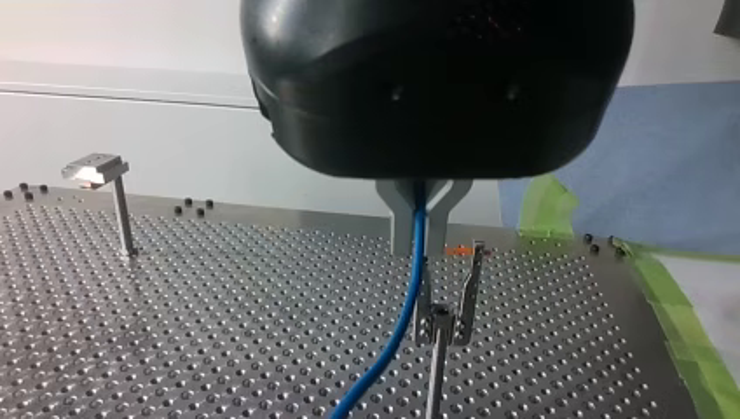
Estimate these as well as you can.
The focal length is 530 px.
what is distance between the spot at (x=171, y=365) and the spot at (x=573, y=234)
A: 0.503 meters B: 0.246 meters
A
Judging from the image, how far is the spot at (x=283, y=397) from the spot at (x=246, y=166)?
A: 0.392 meters B: 0.859 meters C: 1.885 meters D: 0.179 meters
B
The spot at (x=369, y=219) closer than the spot at (x=171, y=365)?
A: Yes B: No
B
If you measured from the camera, how much farther would the spot at (x=35, y=185) be than the spot at (x=283, y=397)?
A: 0.236 meters B: 0.350 meters
B
